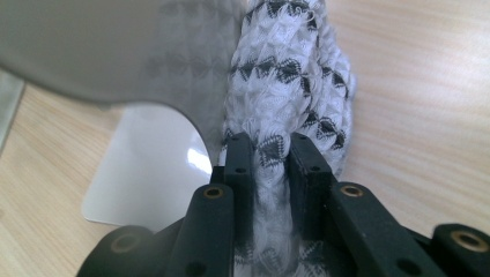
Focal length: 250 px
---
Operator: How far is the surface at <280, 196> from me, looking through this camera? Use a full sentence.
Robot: The surface at <280, 196> has a depth from the camera of 8 centimetres.
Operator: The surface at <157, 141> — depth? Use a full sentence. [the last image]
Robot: The distance between the lens and the surface at <157, 141> is 17 centimetres.
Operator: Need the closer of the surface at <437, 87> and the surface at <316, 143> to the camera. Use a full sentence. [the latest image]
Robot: Of the surface at <437, 87> and the surface at <316, 143>, the shallower in depth is the surface at <316, 143>.
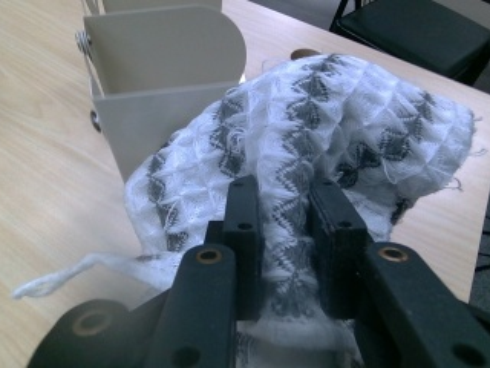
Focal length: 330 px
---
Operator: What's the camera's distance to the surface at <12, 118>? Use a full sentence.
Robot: The surface at <12, 118> sits 35 centimetres from the camera.
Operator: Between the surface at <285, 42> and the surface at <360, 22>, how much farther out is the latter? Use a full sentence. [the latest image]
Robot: The surface at <360, 22> is farther from the camera than the surface at <285, 42> by 51 centimetres.
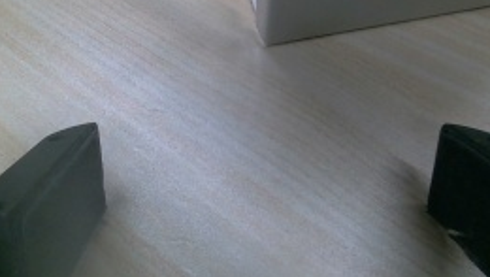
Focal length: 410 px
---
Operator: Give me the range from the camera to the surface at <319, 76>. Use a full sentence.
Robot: Along the camera's viewing axis, the surface at <319, 76> is 12 centimetres out.
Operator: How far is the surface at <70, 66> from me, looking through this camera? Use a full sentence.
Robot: The surface at <70, 66> has a depth from the camera of 12 centimetres.
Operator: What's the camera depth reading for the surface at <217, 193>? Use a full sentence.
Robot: Measured from the camera, the surface at <217, 193> is 11 centimetres away.
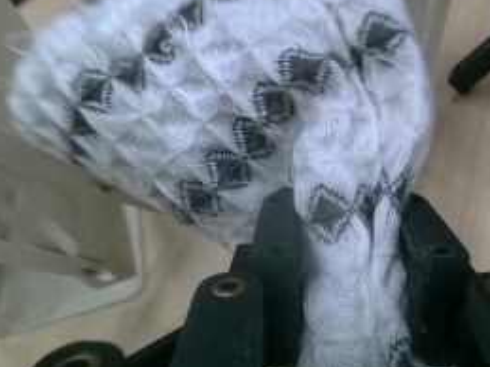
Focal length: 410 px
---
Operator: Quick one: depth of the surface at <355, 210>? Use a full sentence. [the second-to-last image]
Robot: The distance between the lens and the surface at <355, 210> is 10 centimetres.
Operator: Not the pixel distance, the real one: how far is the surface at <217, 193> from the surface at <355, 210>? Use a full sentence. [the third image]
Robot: The distance from the surface at <217, 193> to the surface at <355, 210> is 3 centimetres.
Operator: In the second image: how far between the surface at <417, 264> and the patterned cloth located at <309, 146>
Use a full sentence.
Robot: The vector from the surface at <417, 264> to the patterned cloth located at <309, 146> has a length of 4 centimetres.
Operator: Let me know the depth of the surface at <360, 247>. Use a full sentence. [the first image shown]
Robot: Measured from the camera, the surface at <360, 247> is 5 centimetres away.
